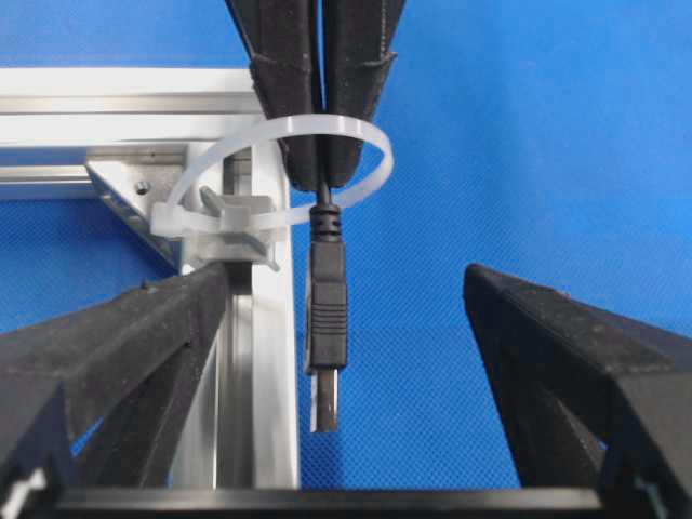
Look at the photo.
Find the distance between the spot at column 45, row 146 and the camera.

around 7.9in

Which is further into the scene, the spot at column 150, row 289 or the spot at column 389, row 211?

the spot at column 389, row 211

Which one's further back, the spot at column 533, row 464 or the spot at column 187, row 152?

the spot at column 187, row 152

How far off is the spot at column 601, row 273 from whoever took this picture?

around 8.8in

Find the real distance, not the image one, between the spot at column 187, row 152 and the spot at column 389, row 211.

around 2.7in

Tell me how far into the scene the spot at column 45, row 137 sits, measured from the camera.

around 7.9in

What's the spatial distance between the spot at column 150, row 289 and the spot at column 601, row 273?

around 6.1in

